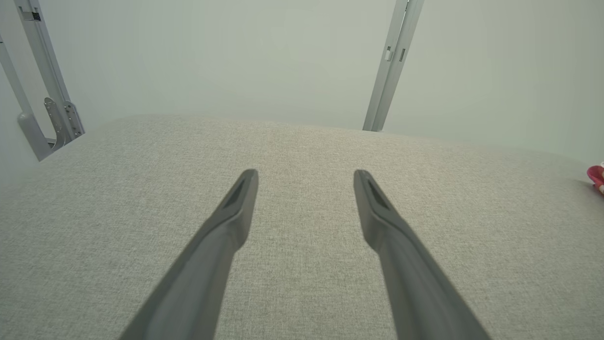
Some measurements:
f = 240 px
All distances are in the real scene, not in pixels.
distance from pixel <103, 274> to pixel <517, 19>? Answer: About 88.4 centimetres.
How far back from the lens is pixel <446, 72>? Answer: About 61.0 centimetres.
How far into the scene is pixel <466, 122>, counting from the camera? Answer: About 68.9 centimetres.
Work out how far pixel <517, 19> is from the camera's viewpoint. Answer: About 53.9 centimetres.
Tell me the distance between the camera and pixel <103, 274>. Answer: About 17.7 centimetres.
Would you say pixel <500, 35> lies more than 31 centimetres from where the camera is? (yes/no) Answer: Yes.
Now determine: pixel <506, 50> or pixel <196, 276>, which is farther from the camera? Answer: Pixel <506, 50>.
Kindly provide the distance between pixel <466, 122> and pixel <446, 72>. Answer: About 17.5 centimetres.
